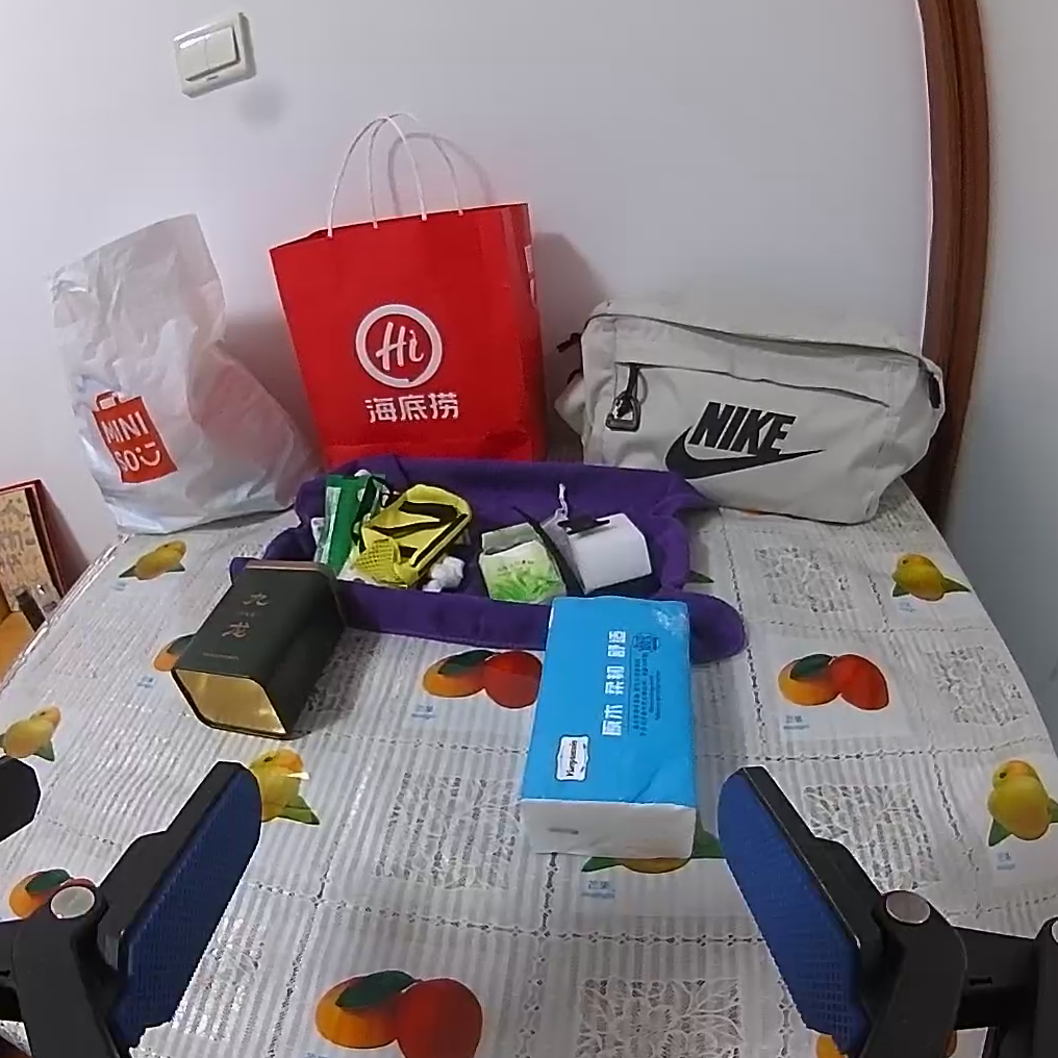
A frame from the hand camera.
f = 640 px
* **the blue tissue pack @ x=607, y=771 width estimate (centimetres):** 8.4
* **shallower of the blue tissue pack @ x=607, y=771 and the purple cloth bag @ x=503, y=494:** blue tissue pack
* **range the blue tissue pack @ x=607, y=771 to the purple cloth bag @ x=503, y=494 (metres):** 0.365
